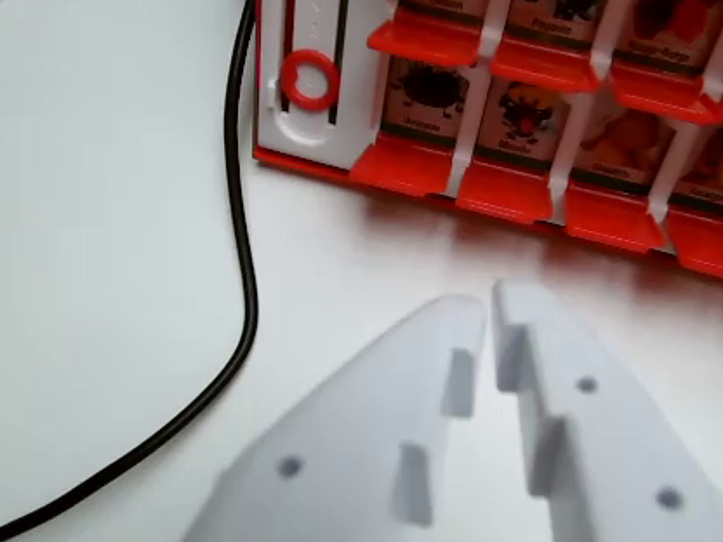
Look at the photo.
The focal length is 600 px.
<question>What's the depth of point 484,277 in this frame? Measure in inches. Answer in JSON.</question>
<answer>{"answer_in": 7.8}</answer>
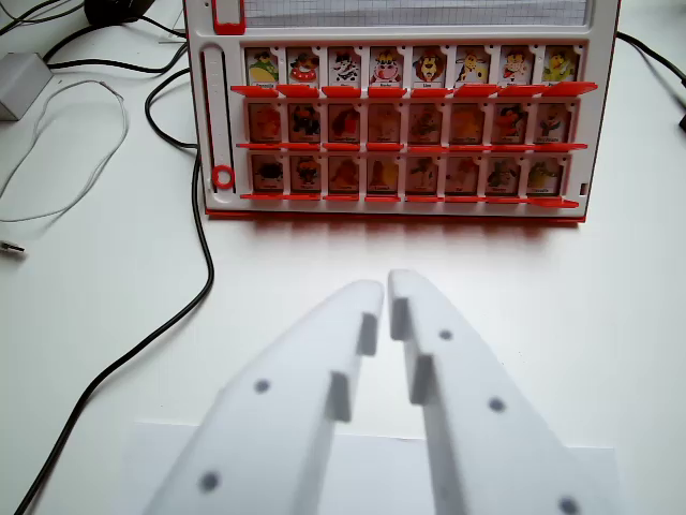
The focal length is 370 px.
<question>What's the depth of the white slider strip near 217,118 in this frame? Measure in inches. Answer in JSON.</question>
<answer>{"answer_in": 11.4}</answer>
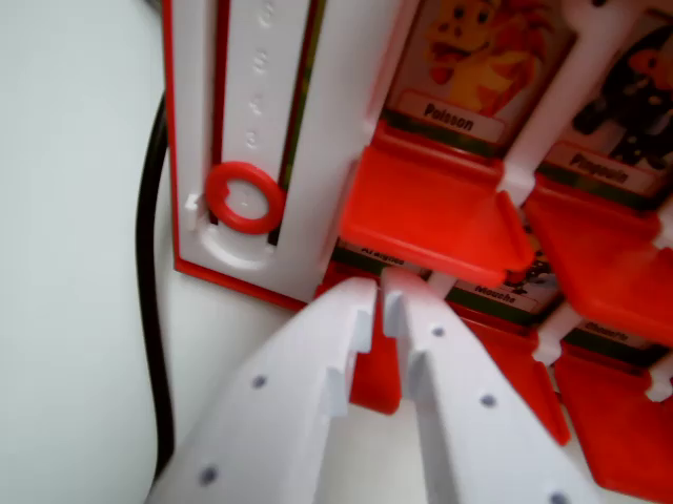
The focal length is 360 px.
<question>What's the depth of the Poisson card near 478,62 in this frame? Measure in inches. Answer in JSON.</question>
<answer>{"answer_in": 2.5}</answer>
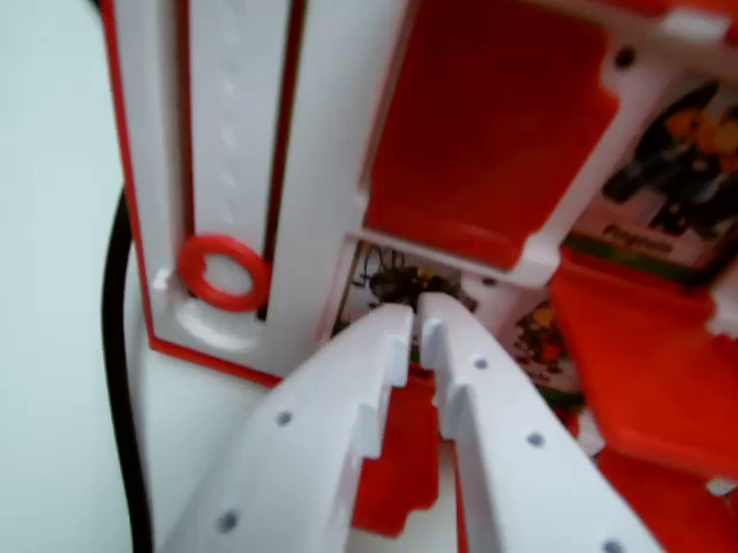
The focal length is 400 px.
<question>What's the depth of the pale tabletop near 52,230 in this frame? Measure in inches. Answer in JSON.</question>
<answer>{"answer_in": 4.4}</answer>
